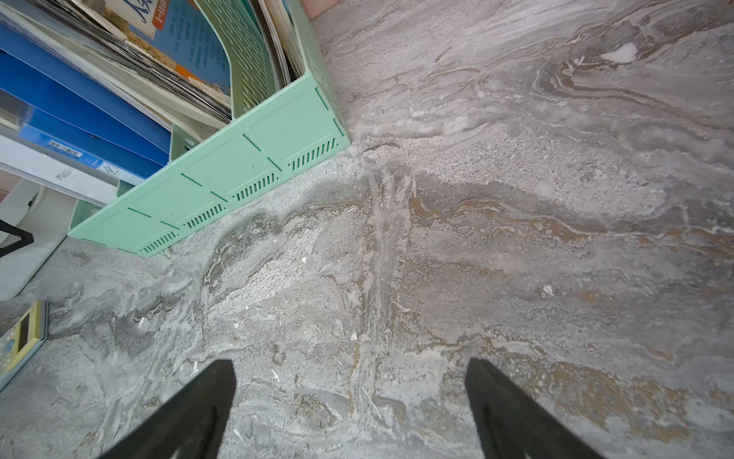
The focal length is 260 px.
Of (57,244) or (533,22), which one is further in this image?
(57,244)

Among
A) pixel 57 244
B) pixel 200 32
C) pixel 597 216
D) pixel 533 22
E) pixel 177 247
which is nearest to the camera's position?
pixel 597 216

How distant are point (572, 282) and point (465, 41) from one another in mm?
247

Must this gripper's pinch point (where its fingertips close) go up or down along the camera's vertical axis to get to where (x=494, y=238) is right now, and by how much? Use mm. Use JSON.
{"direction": "up", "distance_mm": 42}

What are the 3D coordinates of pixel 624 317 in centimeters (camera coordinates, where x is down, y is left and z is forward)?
(5.2, -16.5, 15.5)

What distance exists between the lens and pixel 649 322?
15.0cm

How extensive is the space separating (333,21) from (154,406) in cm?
52.0

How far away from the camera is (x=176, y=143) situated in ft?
0.899

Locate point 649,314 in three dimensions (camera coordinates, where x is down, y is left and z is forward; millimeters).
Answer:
(49, -176, 152)

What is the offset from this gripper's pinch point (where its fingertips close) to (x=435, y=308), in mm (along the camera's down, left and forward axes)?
(9, -64, 103)

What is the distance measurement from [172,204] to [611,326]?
39.9 cm

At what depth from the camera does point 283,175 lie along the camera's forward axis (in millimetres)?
302

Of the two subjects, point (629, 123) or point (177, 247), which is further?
point (177, 247)

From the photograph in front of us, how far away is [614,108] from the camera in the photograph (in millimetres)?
196

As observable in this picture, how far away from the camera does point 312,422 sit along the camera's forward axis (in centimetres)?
20.5

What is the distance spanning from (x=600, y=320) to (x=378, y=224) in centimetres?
16.4

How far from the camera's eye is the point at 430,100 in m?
0.269

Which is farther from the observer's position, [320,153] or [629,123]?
[320,153]

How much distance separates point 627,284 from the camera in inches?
6.28

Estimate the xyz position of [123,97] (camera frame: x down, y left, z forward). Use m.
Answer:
(-0.116, 0.221, 0.248)

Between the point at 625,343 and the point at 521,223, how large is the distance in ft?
0.282

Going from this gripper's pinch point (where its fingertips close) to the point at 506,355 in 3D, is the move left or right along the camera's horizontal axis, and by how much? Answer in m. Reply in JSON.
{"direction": "right", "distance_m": 0.103}

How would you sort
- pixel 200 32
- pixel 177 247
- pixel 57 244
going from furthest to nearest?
pixel 57 244, pixel 177 247, pixel 200 32

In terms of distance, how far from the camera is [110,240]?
31.9 cm

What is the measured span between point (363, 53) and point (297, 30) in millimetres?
120

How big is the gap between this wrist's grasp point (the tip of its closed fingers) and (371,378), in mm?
121

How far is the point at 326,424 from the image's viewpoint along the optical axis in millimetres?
200
